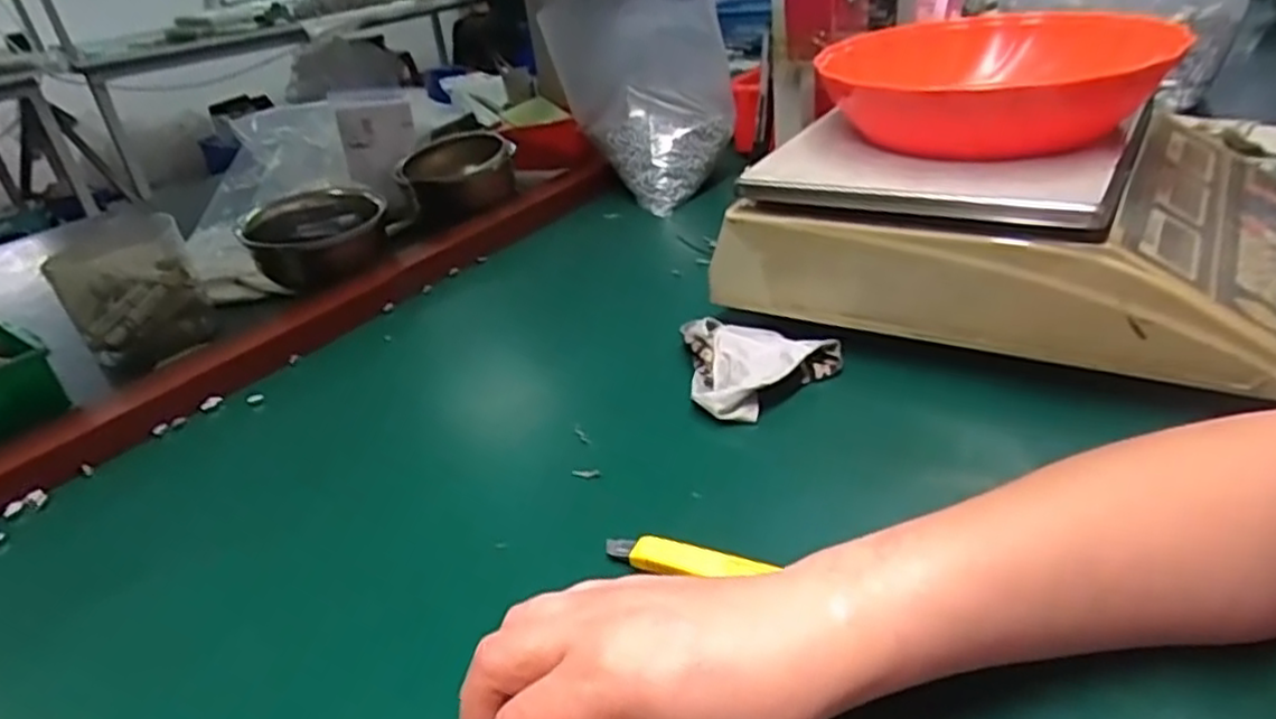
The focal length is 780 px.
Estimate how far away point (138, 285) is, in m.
0.604
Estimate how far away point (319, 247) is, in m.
0.683
